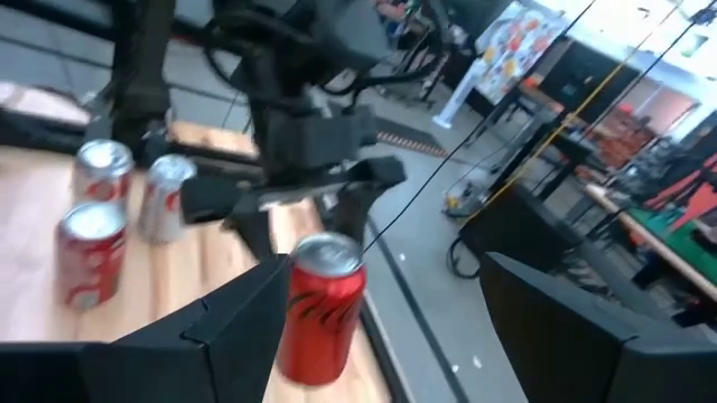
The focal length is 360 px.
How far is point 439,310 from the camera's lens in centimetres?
206.2

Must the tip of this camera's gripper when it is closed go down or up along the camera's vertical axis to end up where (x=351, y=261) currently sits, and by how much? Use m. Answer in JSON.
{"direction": "down", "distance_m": 0.025}

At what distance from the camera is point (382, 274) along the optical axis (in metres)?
2.07

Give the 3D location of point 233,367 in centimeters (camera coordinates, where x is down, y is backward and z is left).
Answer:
(3.1, -6.9, 2.3)

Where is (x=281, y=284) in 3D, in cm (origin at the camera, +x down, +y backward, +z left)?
(2.1, -9.5, 1.9)

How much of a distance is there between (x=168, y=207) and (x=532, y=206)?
2.33m

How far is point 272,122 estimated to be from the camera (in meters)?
0.28

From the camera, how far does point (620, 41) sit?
351.1 centimetres

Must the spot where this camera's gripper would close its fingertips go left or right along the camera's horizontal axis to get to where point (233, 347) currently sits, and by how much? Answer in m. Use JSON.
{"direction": "left", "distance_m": 0.034}

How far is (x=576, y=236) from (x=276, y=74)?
2.53 m

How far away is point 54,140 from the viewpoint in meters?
0.57

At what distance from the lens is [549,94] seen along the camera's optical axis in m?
2.81

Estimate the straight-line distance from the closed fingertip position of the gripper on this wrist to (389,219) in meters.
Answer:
2.44

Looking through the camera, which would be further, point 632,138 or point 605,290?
point 632,138

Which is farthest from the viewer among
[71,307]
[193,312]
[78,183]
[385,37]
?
[78,183]

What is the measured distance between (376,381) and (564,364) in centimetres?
52.9

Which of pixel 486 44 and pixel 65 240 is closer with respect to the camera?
pixel 65 240

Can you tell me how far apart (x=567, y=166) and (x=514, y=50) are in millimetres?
3174

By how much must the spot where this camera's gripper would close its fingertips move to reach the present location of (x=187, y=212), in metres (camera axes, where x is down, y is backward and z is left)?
(-0.013, -0.134, 0.123)

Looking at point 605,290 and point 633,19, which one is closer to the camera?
point 605,290

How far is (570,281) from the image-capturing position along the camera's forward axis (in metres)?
2.54

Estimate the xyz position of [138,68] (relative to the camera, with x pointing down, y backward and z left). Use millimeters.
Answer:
(-202, -537, 324)

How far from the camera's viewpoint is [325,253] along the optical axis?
0.29 metres

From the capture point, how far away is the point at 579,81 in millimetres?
2566

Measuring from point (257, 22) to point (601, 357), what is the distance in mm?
294

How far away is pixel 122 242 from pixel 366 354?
1.244 ft

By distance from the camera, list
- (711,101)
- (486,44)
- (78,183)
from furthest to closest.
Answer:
1. (486,44)
2. (711,101)
3. (78,183)
